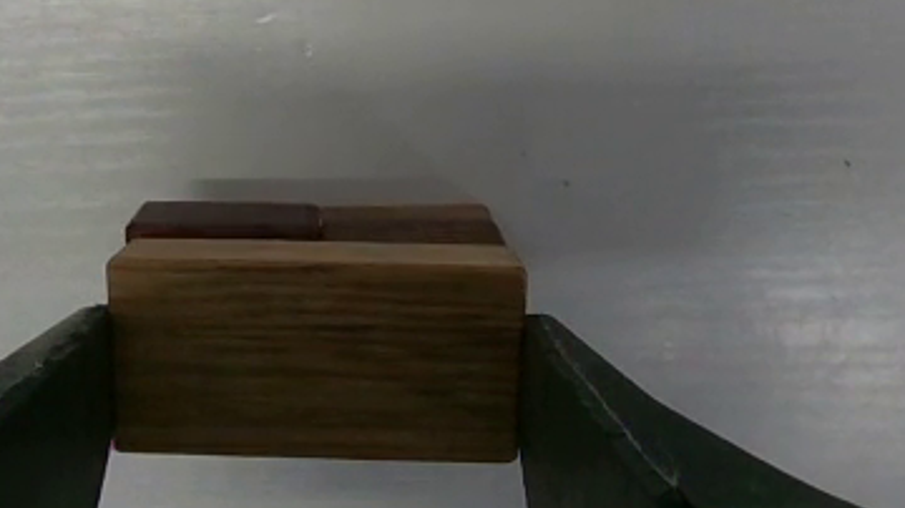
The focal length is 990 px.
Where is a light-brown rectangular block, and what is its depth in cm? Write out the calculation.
Position in the image: (318, 350)
Edge pixels: (312, 453), (317, 245)
Apparent span = √((317 - 312)² + (453 - 245)²) = 208 px
Real span ≈ 3.1 cm
Depth = focal length × real span / apparent span = 990 × 3.1 / 208 = 14.8 cm
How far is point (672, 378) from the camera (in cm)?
19.2
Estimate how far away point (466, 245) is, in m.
0.15
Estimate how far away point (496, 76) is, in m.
0.18
